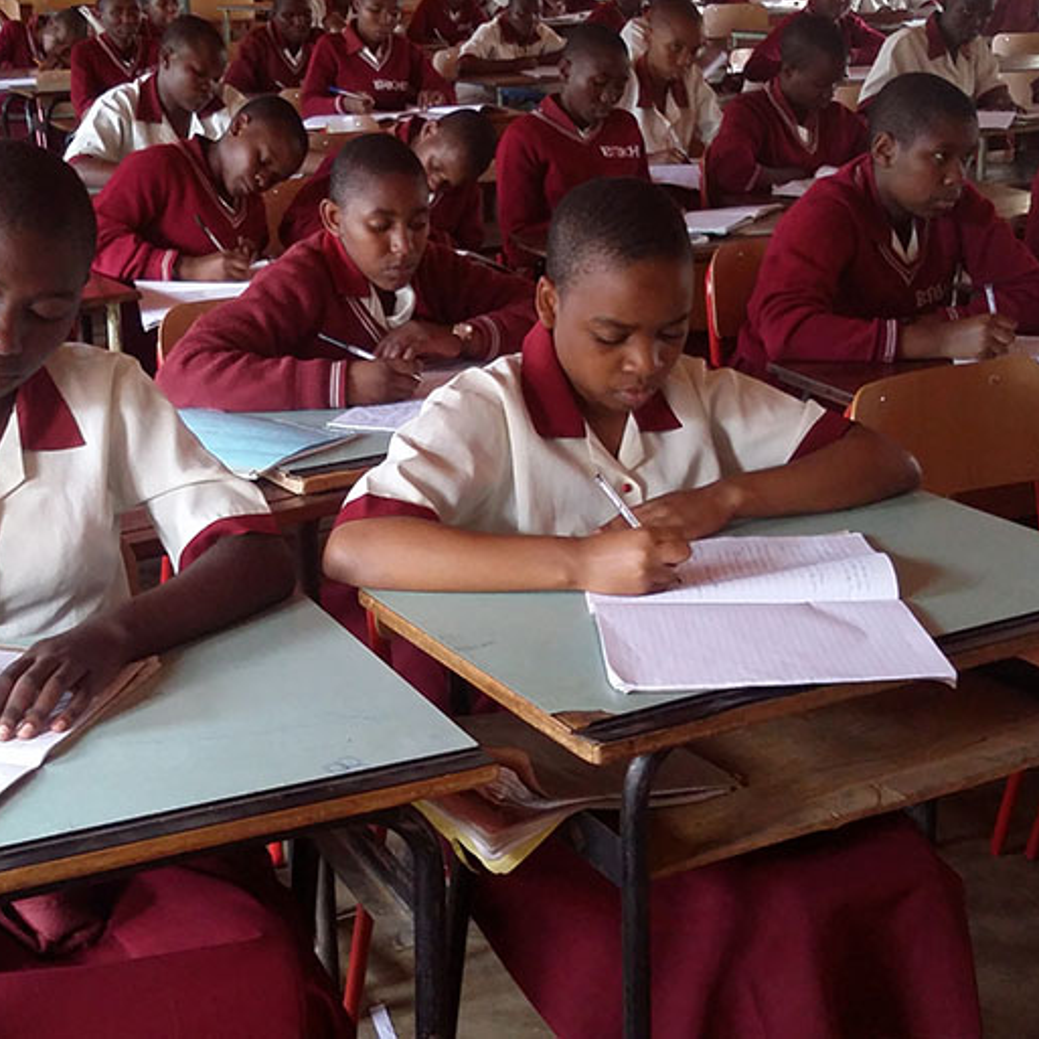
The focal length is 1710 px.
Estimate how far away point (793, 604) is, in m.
1.54
